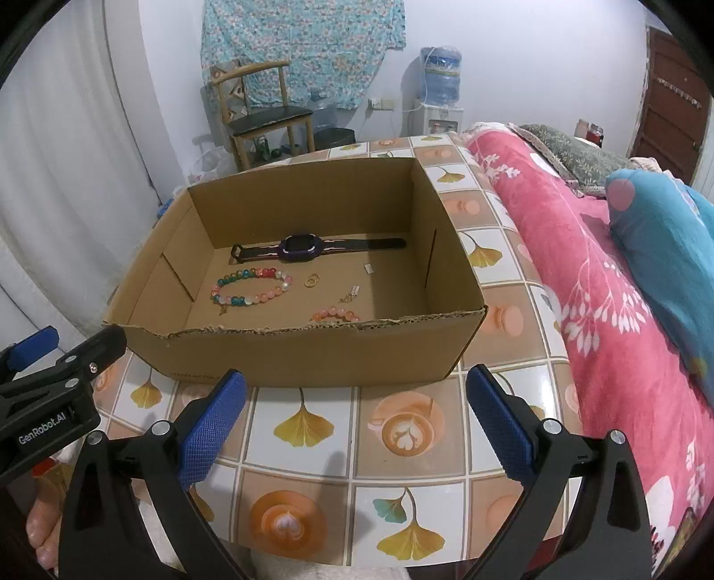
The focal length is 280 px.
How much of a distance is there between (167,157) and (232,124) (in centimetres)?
48.1

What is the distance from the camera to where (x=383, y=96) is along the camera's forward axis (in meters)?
1.455

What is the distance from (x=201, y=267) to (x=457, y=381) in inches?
13.31

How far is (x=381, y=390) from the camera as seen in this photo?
0.236m

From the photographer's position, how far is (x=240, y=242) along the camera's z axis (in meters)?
0.369

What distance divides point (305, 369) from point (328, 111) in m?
1.700

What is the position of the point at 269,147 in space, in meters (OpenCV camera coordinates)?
(-0.583, -1.024, 1.647)

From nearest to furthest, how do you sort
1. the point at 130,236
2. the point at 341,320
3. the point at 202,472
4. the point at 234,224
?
the point at 202,472 < the point at 341,320 < the point at 234,224 < the point at 130,236

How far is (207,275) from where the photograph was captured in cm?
34.1

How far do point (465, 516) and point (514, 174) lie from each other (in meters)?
0.531

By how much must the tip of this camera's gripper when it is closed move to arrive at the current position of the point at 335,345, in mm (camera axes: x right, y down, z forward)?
(-13, -5, 42)

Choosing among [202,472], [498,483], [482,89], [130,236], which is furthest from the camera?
[482,89]

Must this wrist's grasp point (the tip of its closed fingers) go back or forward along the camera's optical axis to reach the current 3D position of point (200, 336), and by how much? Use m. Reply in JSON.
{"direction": "forward", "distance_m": 0.029}

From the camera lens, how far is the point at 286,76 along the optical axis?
4.332 feet

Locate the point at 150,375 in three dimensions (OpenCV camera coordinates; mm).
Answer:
(-240, 95, 249)

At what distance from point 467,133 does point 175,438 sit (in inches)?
30.86

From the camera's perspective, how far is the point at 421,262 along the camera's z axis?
1.017 feet

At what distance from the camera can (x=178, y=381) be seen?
24.7cm

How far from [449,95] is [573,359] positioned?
1656 millimetres

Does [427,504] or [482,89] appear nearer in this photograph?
[427,504]

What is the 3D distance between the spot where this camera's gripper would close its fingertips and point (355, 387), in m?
0.120

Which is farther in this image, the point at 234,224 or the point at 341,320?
the point at 234,224

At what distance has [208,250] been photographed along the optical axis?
0.353 metres

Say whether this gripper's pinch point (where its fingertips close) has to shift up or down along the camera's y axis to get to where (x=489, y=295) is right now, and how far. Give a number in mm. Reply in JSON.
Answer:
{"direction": "up", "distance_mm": 37}

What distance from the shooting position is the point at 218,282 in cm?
32.0

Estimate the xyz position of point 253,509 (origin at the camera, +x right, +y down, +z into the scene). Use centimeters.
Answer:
(-8.4, 18.0, 16.7)

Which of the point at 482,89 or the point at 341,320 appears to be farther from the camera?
the point at 482,89
